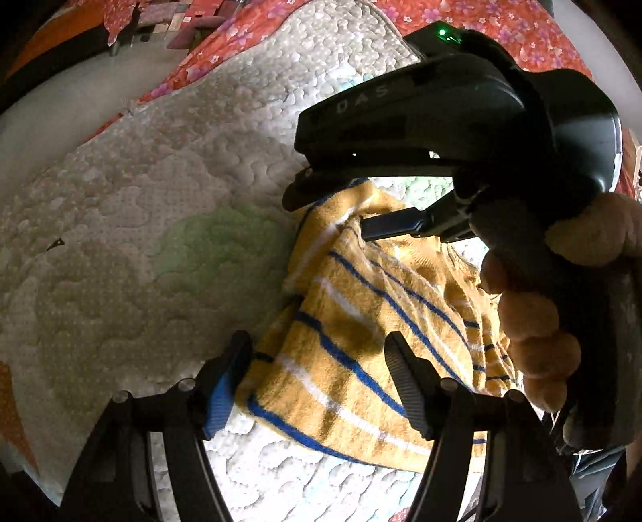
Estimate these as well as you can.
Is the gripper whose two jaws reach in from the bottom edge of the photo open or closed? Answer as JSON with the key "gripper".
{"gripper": "open"}
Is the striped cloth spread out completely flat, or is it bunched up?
bunched up
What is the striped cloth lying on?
a pale quilted cover
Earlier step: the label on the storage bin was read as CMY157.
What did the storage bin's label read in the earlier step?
CMY157
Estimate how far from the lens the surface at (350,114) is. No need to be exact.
8cm
